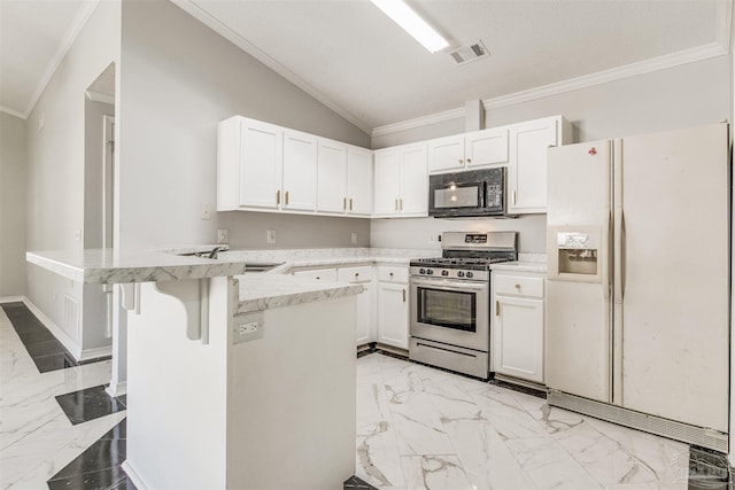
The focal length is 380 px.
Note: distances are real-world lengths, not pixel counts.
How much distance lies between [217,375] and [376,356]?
8.71 feet

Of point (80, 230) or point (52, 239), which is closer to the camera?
point (80, 230)

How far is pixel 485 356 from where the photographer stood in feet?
10.0

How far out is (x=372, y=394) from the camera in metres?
2.77

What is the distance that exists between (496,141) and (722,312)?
201 cm

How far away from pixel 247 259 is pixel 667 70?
3.78m

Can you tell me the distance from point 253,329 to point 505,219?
301 cm

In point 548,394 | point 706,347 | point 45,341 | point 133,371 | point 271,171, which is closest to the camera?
point 133,371

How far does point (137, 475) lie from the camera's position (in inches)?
67.4

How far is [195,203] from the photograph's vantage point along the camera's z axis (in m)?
3.14

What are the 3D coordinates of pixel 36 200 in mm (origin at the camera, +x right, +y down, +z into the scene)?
(-4674, -632, 5363)

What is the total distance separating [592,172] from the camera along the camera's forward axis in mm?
2492

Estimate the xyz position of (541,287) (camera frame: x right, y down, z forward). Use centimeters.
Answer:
(130, 32, 283)

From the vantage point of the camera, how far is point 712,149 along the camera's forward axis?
212 cm

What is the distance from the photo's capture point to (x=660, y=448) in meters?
2.11

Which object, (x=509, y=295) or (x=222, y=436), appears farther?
(x=509, y=295)

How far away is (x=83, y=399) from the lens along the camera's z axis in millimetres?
2625

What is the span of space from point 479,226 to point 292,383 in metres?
2.89

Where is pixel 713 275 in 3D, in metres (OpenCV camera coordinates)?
(1.92, 0.17, 2.11)

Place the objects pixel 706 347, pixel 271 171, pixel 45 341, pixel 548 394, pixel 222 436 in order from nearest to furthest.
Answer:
pixel 222 436 < pixel 706 347 < pixel 548 394 < pixel 271 171 < pixel 45 341

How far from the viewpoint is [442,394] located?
9.16 feet

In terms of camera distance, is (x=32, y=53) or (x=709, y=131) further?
(x=32, y=53)

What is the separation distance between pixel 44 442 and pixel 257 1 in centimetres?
320
